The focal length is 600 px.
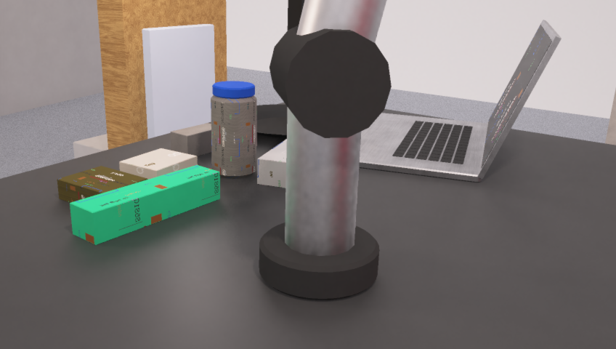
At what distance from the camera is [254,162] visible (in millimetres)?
882

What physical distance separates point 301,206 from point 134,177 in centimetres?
31.6

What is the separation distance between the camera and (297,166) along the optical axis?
0.547 meters

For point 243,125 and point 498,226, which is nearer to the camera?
point 498,226

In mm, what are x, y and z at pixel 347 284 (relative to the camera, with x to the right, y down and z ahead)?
(36, 101, 553)

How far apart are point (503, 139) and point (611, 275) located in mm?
286

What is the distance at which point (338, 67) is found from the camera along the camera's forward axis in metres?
0.495

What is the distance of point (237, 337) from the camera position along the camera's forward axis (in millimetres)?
495

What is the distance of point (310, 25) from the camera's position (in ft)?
1.676

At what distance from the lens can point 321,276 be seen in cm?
54.3

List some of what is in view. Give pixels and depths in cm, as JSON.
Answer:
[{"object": "jar", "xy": [234, 129], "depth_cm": 84.4}, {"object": "box", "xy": [192, 139], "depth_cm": 95.4}, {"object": "laptop", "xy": [455, 138], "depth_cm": 108.1}]

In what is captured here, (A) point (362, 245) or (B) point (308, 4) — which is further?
(A) point (362, 245)

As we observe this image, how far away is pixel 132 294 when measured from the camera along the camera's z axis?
1.819 feet

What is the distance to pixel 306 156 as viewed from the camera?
0.537 metres

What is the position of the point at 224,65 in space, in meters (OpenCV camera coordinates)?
(-0.374, -0.491, 2.705)

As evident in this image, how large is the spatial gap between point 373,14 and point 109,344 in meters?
0.345

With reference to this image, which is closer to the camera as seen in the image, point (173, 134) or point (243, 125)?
point (243, 125)

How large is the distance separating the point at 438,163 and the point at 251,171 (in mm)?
292
